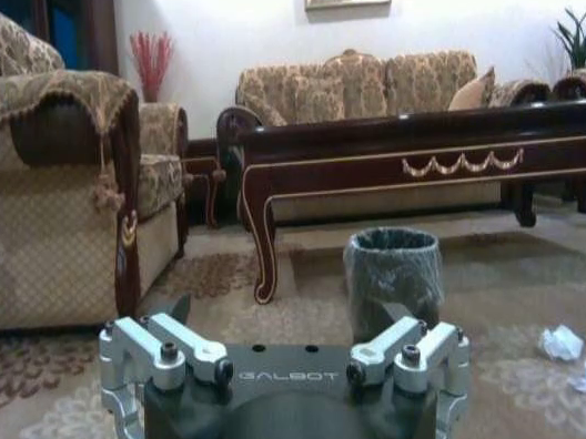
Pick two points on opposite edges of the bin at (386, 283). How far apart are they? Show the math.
Actual span ≈ 22.1 cm
Edges: (347, 287), (442, 278)
Apparent span = √((442 − 347)² + (287 − 278)²) = 95 px
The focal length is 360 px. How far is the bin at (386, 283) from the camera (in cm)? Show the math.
Depth = focal length × actual span ÷ apparent span = 360 × 22.1 ÷ 95 = 83.7 cm
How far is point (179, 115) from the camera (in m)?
1.985
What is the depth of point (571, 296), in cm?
120.9
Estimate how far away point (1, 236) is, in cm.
118.5
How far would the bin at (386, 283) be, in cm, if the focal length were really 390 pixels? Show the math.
Depth = focal length × actual span ÷ apparent span = 390 × 22.1 ÷ 95 = 90.7 cm
